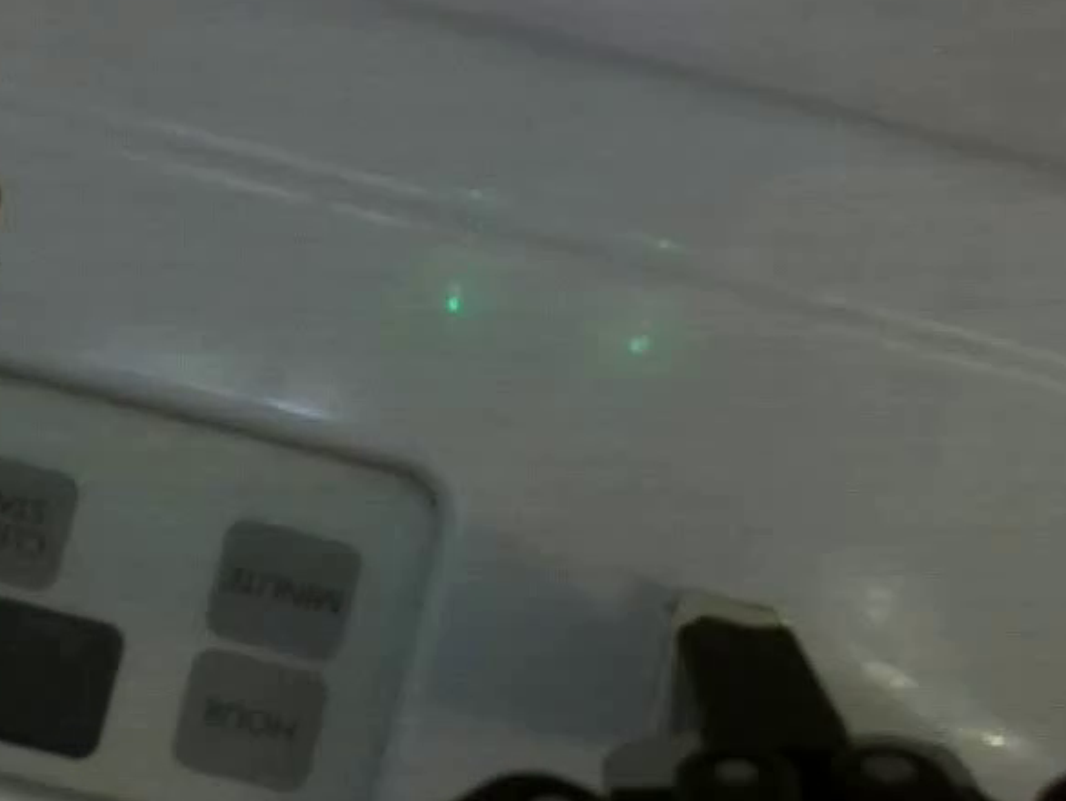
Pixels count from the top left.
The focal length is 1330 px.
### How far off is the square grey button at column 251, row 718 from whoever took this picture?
7.1 in

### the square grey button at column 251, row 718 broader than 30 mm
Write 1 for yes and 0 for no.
0

